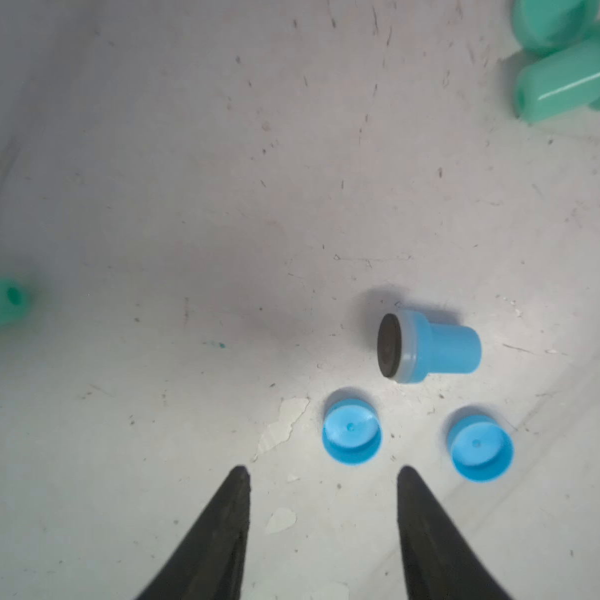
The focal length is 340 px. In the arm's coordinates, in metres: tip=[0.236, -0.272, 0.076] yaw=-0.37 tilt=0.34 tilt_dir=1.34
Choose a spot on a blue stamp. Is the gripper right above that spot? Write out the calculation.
Blue stamp: at (430, 347)
Where the gripper would land: (333, 402)
Offset right in the image ≈ 0.036 m
Offset up in the image ≈ 0.028 m
Image right, in the arm's axes = (cos(yaw), sin(yaw)) = (cos(-0.37), sin(-0.37)) = (0.932, -0.362)
Image up, in the arm's axes = (-sin(yaw), cos(yaw)) = (0.362, 0.932)
Move = offset right × image right + offset up × image up = 0.036 × (0.932, -0.362) + 0.028 × (0.362, 0.932) = (0.044, 0.013) m
Goal = tip + move = (0.236, -0.272) + (0.044, 0.013) = (0.280, -0.259) m
Distance to move = √(0.044² + 0.013²) = 0.046 m
Lined up (within 0.02 m)? 0.046 ≥ 0.02, so no
